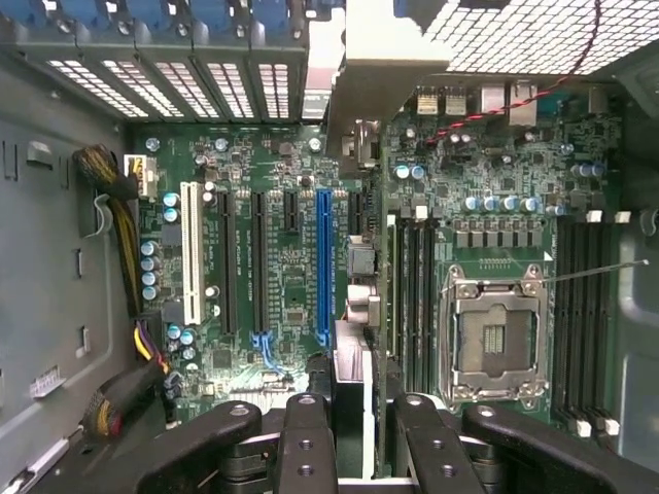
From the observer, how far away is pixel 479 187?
26.9cm

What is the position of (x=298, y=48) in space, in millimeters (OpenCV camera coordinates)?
(-11, -76, 150)

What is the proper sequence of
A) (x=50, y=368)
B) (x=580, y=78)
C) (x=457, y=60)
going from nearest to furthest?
(x=50, y=368) → (x=457, y=60) → (x=580, y=78)

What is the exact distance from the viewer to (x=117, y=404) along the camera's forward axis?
0.626 ft

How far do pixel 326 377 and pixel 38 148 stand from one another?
5.89 inches

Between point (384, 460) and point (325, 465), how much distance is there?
43 mm

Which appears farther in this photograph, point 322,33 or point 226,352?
point 226,352

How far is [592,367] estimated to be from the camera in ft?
0.929

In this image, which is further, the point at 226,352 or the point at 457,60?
the point at 226,352

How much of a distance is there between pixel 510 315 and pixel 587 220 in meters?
0.079

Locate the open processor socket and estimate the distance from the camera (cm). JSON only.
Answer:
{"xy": [494, 333], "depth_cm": 27.4}

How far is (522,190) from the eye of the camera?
0.272m

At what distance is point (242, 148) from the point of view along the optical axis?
25.5cm

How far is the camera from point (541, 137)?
27.1cm

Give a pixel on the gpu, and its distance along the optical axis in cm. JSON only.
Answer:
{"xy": [349, 391], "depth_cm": 11.8}

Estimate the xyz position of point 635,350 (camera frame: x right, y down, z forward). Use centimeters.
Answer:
(20.9, 6.7, 27.2)

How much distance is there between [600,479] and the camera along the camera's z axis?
76 millimetres

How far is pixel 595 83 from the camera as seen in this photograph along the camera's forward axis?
24.0 cm

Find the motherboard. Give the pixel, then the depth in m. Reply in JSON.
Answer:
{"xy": [269, 154], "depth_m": 0.257}

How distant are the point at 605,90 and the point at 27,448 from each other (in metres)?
0.346
